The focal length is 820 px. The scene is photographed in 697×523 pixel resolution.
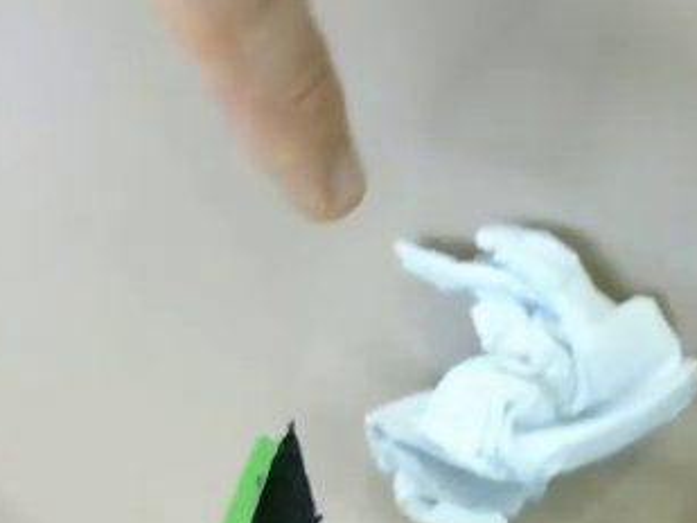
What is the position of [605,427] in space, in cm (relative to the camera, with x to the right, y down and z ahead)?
(4.5, 3.0, 14.2)

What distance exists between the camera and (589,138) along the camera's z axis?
17.0 cm

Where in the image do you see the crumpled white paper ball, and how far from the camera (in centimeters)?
(524,379), 14.4 centimeters

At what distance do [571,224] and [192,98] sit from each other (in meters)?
0.106

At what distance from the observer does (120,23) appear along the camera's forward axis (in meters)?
0.227

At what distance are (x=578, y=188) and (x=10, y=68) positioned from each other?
0.604 ft

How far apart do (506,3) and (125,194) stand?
0.384 ft

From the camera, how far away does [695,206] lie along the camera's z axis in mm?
160

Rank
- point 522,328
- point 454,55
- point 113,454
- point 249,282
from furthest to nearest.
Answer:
point 113,454, point 249,282, point 454,55, point 522,328

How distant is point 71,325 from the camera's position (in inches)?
9.47

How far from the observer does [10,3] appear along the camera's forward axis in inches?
9.86

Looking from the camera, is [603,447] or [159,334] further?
[159,334]

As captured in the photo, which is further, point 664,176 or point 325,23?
point 325,23

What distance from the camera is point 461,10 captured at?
0.597 feet

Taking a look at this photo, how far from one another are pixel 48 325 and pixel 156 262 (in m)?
0.050

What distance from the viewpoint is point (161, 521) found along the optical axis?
229 millimetres

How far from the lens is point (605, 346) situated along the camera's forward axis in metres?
0.147

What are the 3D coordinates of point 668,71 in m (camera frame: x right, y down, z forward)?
(0.067, -0.040, 0.162)
